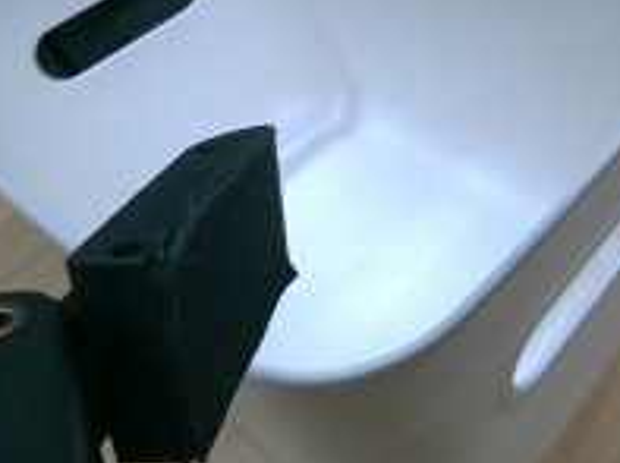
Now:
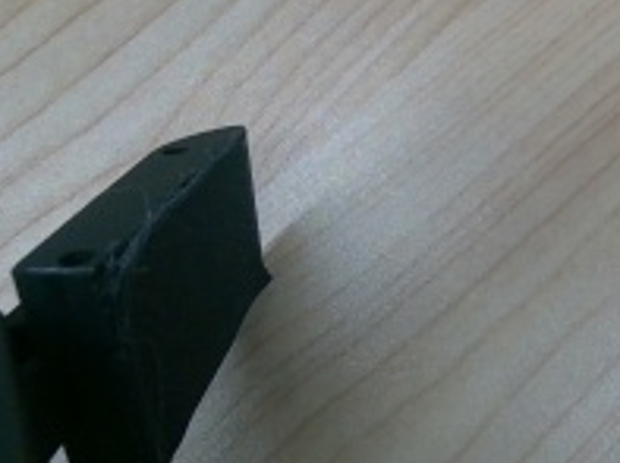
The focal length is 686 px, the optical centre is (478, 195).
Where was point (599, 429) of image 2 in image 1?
out of view
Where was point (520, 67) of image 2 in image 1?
out of view
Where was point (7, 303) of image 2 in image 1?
on the gripper
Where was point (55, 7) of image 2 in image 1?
out of view
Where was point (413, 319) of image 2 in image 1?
out of view
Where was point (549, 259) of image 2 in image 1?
out of view
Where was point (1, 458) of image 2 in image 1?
on the gripper
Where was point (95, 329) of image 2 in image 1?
on the gripper
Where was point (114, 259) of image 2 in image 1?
on the gripper
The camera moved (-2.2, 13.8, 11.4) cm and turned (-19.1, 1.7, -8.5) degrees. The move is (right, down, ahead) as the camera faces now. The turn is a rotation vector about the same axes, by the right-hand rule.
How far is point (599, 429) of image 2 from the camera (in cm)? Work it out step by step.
In image 1: out of view, so can't triangulate
Depth ≈ 9.9 cm
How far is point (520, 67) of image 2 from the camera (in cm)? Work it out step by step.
In image 1: out of view, so can't triangulate
Depth ≈ 12.2 cm
